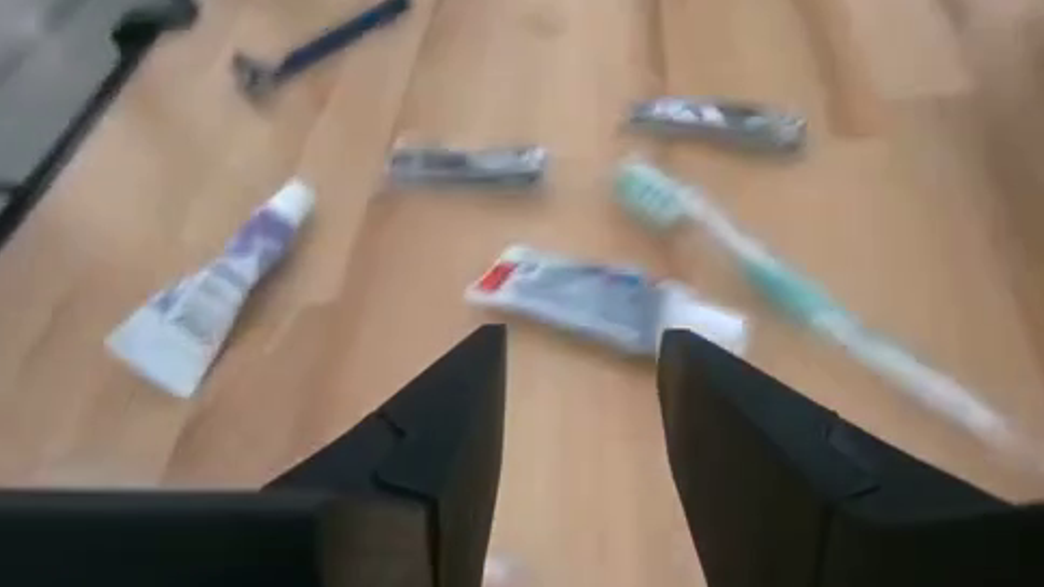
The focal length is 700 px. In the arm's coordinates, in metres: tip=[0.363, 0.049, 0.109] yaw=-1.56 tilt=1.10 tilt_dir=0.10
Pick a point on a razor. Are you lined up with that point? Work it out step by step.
Razor: at (320, 42)
Where the gripper would land if lowered vertically: (641, 577)
Error right in the image ≈ -0.157 m
Error up in the image ≈ 0.300 m
Image right, in the arm's axes = (cos(yaw), sin(yaw)) = (cos(-1.56), sin(-1.56)) = (0.011, -1.000)
Image up, in the arm's axes = (-sin(yaw), cos(yaw)) = (1.000, 0.011)
Move = error right * image right + error up * image up = -0.157 * (0.011, -1.000) + 0.300 * (1.000, 0.011) = (0.298, 0.160) m
Goal = tip + move = (0.363, 0.049) + (0.298, 0.160) = (0.661, 0.209) m
Distance to move = sqrt(0.298^2 + 0.160^2) = 0.338 m
Lined up (within 0.02 m)? 0.338 >= 0.02, so no
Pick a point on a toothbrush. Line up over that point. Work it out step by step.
Toothbrush: at (794, 307)
Where the gripper would land if lowered vertically: (641, 577)
Error right in the image ≈ 0.062 m
Error up in the image ≈ 0.084 m
Image right, in the arm's axes = (cos(yaw), sin(yaw)) = (cos(-1.56), sin(-1.56)) = (0.011, -1.000)
Image up, in the arm's axes = (-sin(yaw), cos(yaw)) = (1.000, 0.011)
Move = error right * image right + error up * image up = 0.062 * (0.011, -1.000) + 0.084 * (1.000, 0.011) = (0.085, -0.061) m
Goal = tip + move = (0.363, 0.049) + (0.085, -0.061) = (0.448, -0.012) m
Distance to move = sqrt(0.085^2 + (-0.061)^2) = 0.105 m
Already lined up (within 0.02 m)? 0.105 >= 0.02, so no
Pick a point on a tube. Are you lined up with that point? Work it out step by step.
Tube: at (589, 301)
Where the gripper would land if lowered vertically: (641, 577)
Error right in the image ≈ -0.008 m
Error up in the image ≈ 0.089 m
Image right, in the arm's axes = (cos(yaw), sin(yaw)) = (cos(-1.56), sin(-1.56)) = (0.011, -1.000)
Image up, in the arm's axes = (-sin(yaw), cos(yaw)) = (1.000, 0.011)
Move = error right * image right + error up * image up = -0.008 * (0.011, -1.000) + 0.089 * (1.000, 0.011) = (0.089, 0.009) m
Goal = tip + move = (0.363, 0.049) + (0.089, 0.009) = (0.452, 0.058) m
Distance to move = sqrt(0.089^2 + 0.009^2) = 0.089 m
Lined up (within 0.02 m)? 0.089 >= 0.02, so no
